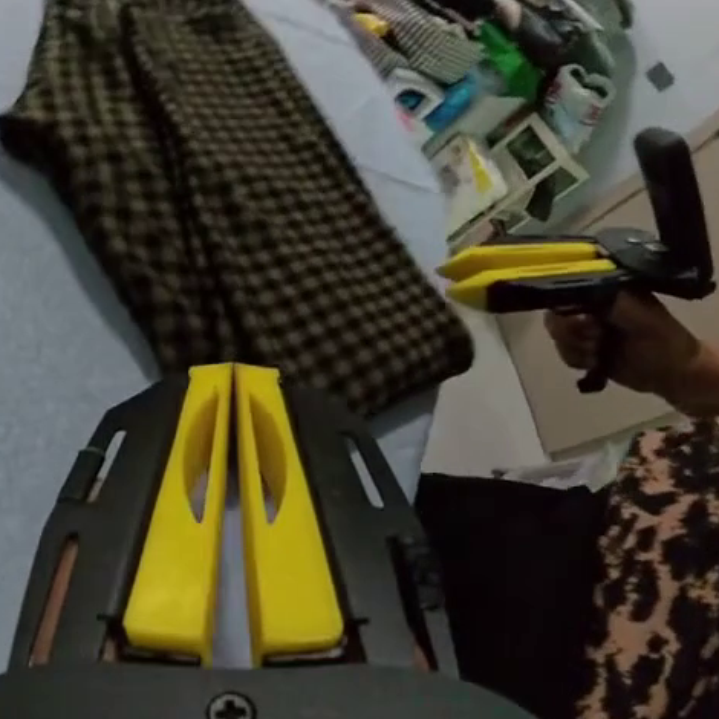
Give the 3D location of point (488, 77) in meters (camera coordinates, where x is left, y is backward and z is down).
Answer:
(-0.653, -1.723, -1.233)

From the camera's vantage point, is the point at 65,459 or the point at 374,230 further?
the point at 374,230

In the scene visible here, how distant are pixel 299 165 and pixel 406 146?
0.267 metres

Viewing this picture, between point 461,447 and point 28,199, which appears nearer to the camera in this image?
point 28,199

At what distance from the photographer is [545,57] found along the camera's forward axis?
1637mm

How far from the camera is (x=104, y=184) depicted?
0.782 ft

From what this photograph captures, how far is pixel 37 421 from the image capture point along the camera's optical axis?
0.585 ft

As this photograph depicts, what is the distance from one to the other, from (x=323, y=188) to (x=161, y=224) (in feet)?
0.595

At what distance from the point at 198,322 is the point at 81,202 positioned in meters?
0.108

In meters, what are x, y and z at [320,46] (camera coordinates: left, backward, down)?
(0.030, -0.600, -0.501)

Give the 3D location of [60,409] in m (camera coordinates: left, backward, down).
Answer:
(0.156, -0.189, 0.026)

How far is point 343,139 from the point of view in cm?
49.1

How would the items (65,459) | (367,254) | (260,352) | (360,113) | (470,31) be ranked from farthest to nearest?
(470,31), (360,113), (367,254), (260,352), (65,459)

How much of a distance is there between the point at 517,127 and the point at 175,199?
7.032 feet

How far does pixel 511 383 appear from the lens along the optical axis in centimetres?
254.0

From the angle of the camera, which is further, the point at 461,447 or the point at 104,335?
the point at 461,447

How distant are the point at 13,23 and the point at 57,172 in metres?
0.256

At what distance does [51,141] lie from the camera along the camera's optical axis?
0.700ft

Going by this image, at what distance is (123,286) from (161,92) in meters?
0.207

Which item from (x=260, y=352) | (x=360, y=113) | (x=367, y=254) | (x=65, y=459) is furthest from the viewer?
(x=360, y=113)

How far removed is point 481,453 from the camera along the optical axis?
2.083m

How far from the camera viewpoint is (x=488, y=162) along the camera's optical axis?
6.487ft

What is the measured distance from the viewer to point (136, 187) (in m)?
0.259
